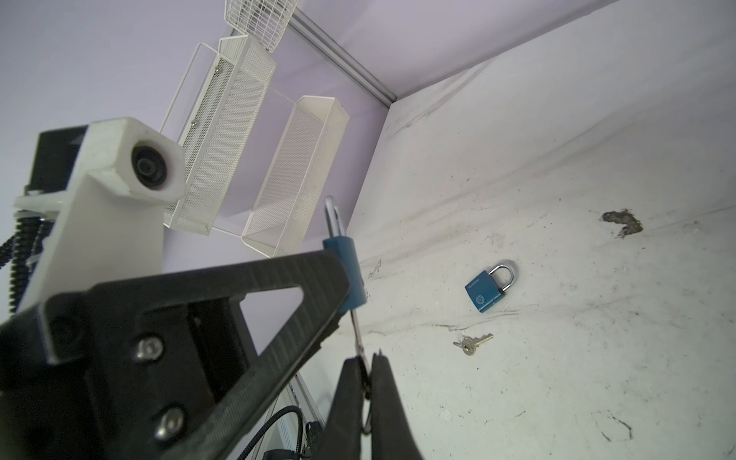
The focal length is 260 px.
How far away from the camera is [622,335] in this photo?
22.5 centimetres

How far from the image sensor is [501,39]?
0.461 meters

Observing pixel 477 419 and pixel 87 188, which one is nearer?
pixel 87 188

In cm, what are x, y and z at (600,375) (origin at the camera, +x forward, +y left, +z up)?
(22.7, -20.9, -12.7)

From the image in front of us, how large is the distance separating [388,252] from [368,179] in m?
0.235

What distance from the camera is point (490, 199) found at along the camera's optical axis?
37.4cm

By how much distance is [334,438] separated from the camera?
0.199 ft

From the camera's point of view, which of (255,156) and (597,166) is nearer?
(597,166)

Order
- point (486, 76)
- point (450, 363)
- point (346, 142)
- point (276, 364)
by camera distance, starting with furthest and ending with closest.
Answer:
point (346, 142) → point (486, 76) → point (450, 363) → point (276, 364)

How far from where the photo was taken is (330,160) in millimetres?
553

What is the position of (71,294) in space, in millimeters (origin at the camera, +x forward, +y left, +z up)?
(78, 89, -20)

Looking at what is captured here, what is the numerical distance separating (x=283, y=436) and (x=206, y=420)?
2.131ft

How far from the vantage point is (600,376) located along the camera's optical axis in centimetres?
22.8

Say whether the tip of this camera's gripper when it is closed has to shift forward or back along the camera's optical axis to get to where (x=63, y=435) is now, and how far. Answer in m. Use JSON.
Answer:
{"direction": "back", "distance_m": 0.026}

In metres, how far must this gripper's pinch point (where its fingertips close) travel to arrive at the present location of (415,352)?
0.332

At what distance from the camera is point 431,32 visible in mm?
508

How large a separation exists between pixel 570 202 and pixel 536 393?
194 millimetres

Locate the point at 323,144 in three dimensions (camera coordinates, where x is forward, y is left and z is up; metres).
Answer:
(0.518, 0.081, 0.147)

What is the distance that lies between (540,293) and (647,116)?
19.9 centimetres

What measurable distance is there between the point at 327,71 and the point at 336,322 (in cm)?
69.9

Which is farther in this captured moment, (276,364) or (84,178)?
(84,178)

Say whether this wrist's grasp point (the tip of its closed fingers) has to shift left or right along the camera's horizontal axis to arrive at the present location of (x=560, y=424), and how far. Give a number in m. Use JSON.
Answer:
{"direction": "right", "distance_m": 0.182}

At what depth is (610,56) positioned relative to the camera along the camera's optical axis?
1.011 feet

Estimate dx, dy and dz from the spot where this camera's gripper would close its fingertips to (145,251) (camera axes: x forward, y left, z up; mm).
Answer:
(29, 104, 38)

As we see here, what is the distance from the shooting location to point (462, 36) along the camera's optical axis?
49.1cm

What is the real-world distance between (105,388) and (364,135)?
719mm

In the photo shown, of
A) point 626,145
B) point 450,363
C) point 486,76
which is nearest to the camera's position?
point 626,145
